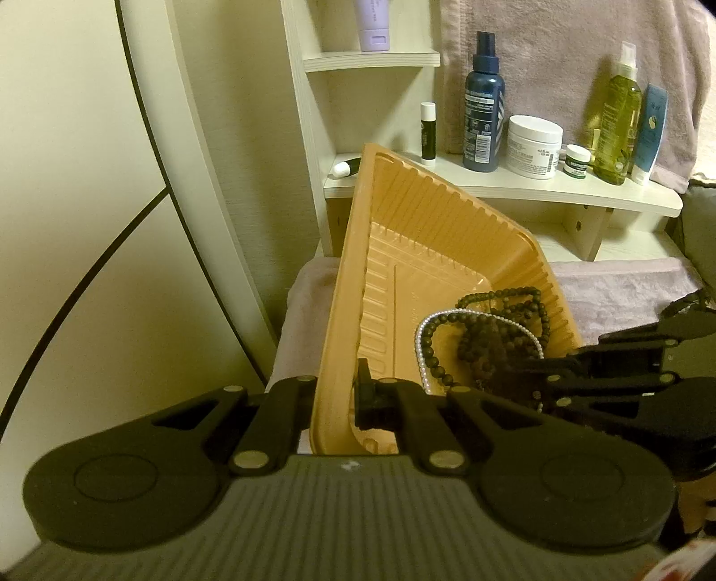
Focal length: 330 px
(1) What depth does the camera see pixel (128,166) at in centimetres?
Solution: The camera is 29.0 cm from pixel (128,166).
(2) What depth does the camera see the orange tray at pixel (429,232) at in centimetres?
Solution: Depth: 30.9 cm.
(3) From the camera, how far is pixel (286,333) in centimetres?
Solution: Maybe 32.8 cm.
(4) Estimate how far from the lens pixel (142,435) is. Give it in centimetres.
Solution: About 6.1 cm.
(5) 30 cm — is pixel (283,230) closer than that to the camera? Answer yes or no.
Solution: no
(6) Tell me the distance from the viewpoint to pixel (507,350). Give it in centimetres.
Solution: Roughly 22.3 cm.
